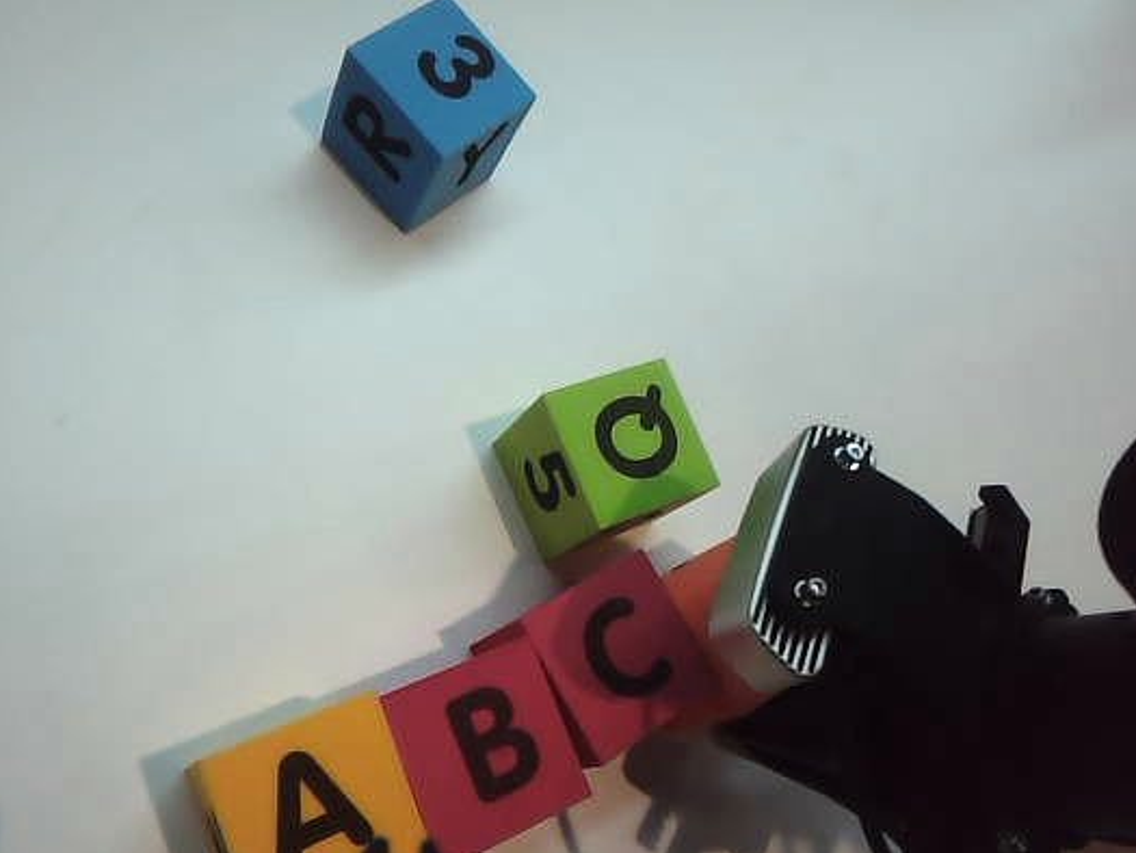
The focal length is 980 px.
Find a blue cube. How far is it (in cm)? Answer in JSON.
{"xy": [425, 111], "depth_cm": 34.1}
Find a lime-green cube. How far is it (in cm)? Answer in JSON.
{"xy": [609, 457], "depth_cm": 32.7}
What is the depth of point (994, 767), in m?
0.26
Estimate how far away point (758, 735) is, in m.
0.32
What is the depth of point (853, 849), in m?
0.37
